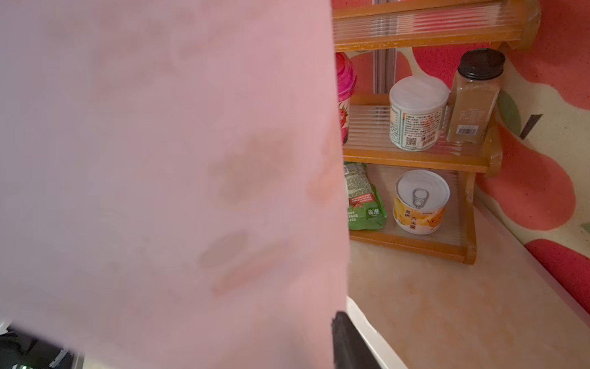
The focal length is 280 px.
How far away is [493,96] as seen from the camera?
1.100ft

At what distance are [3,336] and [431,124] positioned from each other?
681mm

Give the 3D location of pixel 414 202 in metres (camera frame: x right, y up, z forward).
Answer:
(0.180, -0.024, 0.444)

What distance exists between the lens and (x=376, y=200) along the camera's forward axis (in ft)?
1.70

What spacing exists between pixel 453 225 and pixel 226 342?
1.614ft

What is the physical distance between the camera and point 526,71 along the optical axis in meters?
0.38

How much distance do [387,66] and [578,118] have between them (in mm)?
383

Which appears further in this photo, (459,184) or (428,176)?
(459,184)

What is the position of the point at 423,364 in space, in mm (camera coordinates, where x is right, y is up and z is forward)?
(164, -214, 386)

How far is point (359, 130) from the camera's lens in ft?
1.50

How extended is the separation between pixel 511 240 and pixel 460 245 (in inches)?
3.14

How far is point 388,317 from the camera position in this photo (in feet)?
1.40

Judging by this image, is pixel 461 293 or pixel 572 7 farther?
pixel 461 293

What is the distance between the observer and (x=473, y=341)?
1.285 ft

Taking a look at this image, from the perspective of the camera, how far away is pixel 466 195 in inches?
18.48

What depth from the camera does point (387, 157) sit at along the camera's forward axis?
0.40m

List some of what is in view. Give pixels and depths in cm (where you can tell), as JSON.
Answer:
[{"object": "spice bottle", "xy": [475, 96], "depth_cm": 34.0}, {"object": "white jar", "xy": [417, 113], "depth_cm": 35.5}, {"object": "wooden shelf", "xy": [417, 162], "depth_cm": 38.4}, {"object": "can", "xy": [419, 202], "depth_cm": 44.2}, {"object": "paper", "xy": [112, 122]}]

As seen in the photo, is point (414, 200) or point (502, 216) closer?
point (414, 200)
